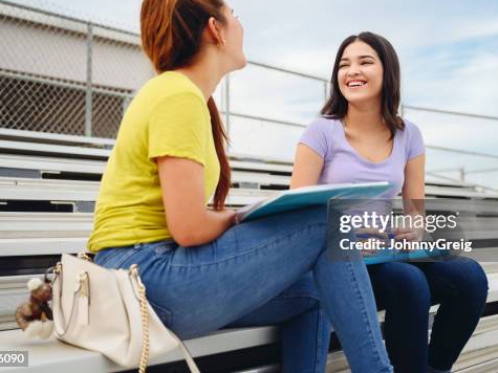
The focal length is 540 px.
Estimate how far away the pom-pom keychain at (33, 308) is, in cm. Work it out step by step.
Edges: (33, 277), (36, 338)
Actual size ≈ 13.1 cm
Size in the image = √((36 − 33)² + (338 − 277)²) = 61 px
Distance = focal length × actual size ÷ size in the image = 540 × 13.1 ÷ 61 = 116.0 cm
